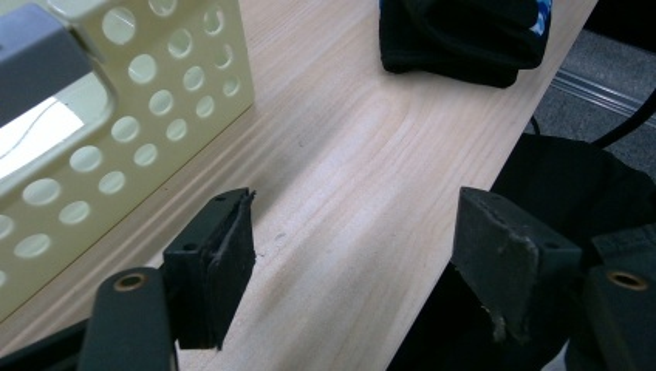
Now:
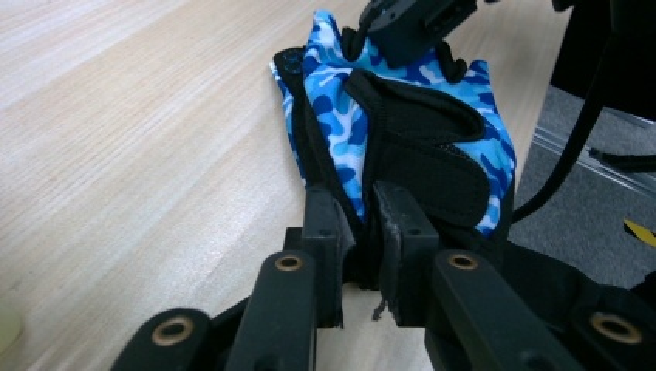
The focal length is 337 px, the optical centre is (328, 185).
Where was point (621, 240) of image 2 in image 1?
out of view
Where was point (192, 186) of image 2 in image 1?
[334, 41]
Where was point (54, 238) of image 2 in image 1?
[259, 65]
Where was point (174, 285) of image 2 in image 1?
[331, 88]
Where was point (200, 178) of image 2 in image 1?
[338, 38]
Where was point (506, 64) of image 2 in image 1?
out of view
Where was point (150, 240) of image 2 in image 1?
[314, 67]
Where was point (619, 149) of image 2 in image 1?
out of view
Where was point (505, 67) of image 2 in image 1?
out of view
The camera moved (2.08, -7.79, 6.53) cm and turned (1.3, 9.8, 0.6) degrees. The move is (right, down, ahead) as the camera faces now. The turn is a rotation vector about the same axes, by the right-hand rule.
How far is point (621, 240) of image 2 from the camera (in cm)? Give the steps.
Same point in image 1: out of view, so can't triangulate
Depth ≈ 104.4 cm
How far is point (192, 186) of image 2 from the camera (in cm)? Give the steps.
Same point in image 1: (334, 41)
Lens distortion: small
Without the rotation = (334, 41) rotated by (-1.3, -9.8, -0.6) degrees = (275, 49)
Shift in y = 49 - 186 = -137 px
Pixels from centre = 49 - 185 = -136 px
Depth = (focal length · move down - pixels from centre · move ahead) / shift = (337 · (-7.79) - (-136) · 6.53) / (-137) = (-2625.23 - (-888.08)) / (-137) = -1737.15 / (-137) = 12.7 cm
